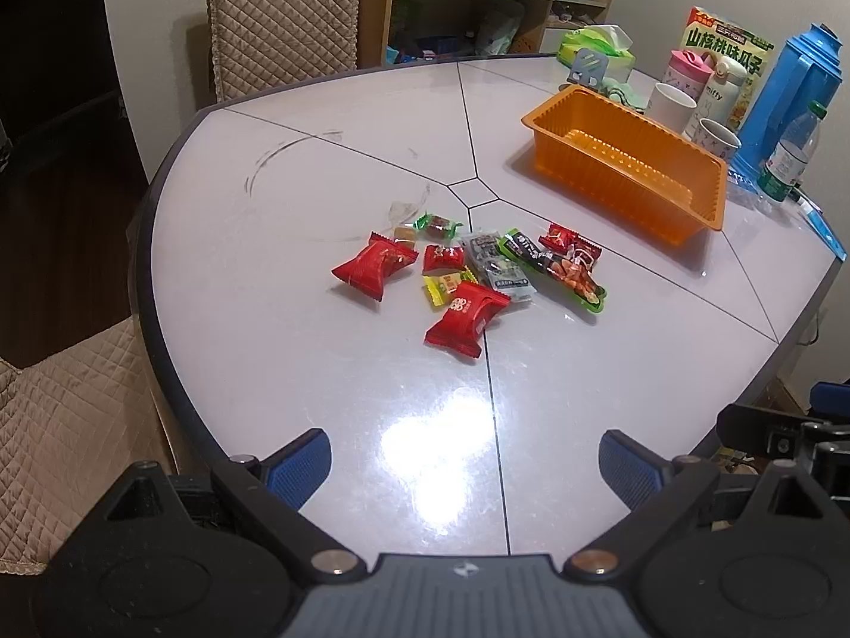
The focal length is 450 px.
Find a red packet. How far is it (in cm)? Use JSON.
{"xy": [475, 305], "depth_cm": 36.9}
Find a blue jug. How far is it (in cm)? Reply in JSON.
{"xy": [805, 73], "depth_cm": 47.6}
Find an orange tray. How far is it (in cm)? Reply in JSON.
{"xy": [676, 186], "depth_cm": 60.8}
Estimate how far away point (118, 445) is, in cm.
54.3
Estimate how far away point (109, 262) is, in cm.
120.1
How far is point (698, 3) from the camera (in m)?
1.037
